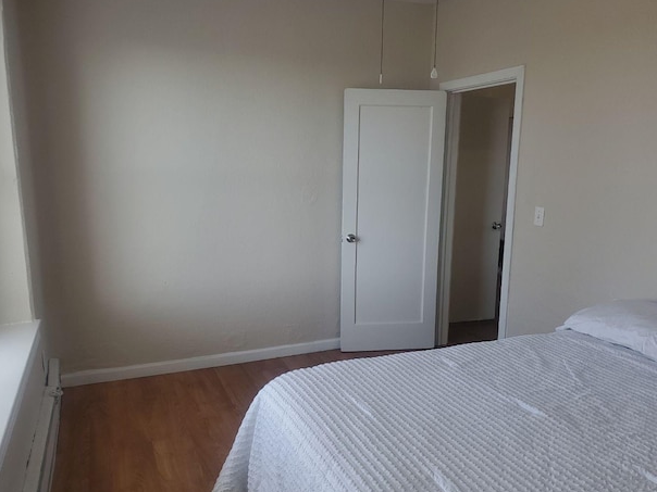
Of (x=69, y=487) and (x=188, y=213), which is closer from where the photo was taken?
(x=69, y=487)

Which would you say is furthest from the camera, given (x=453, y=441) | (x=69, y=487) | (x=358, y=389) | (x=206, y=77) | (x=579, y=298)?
(x=206, y=77)

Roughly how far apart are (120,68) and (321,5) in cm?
144

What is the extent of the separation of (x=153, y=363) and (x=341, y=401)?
2152mm

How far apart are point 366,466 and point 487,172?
144 inches

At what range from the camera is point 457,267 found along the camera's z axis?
14.8 ft

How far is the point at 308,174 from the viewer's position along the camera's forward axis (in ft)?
11.8

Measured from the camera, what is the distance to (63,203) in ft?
9.73

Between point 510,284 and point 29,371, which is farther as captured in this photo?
point 510,284

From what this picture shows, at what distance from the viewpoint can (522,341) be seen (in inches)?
86.1

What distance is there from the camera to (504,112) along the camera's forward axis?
174 inches

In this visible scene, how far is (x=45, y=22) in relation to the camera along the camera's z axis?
279 cm

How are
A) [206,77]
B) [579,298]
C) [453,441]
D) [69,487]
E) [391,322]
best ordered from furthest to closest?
1. [391,322]
2. [206,77]
3. [579,298]
4. [69,487]
5. [453,441]

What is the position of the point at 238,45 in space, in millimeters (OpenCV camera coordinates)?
(-596, -1336, 3267)

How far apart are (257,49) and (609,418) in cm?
292

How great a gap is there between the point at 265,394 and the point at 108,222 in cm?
188

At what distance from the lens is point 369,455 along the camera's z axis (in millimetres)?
1325

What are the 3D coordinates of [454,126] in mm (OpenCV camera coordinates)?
(965, -920, 3788)

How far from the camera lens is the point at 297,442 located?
1.47 meters

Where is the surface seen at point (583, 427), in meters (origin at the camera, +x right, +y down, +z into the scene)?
(0.76, 0.54, 1.48)

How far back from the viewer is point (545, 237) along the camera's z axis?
289 cm

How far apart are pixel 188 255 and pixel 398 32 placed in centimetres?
227

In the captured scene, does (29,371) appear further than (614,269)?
No
